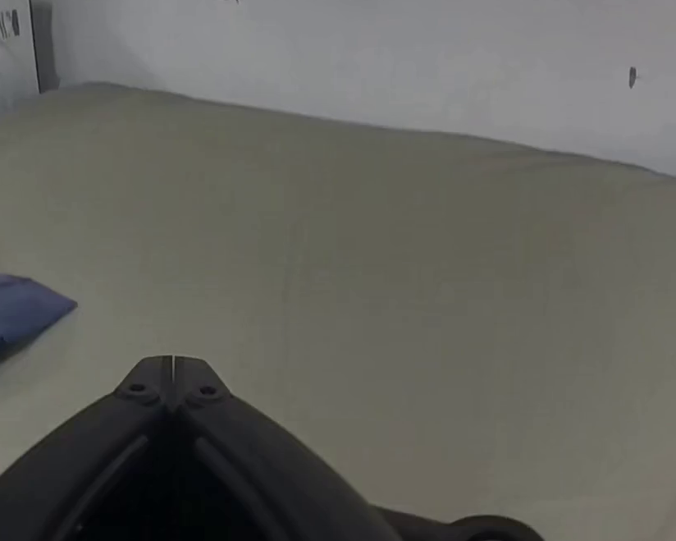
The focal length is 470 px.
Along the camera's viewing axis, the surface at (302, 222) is 57.7 cm out.
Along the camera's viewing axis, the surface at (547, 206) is 69.4 cm out.
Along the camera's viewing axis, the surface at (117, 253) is 46.7 cm out.
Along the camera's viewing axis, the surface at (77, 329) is 36.7 cm out.
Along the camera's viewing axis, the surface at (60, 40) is 110.6 cm out.
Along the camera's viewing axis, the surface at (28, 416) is 28.4 cm out.
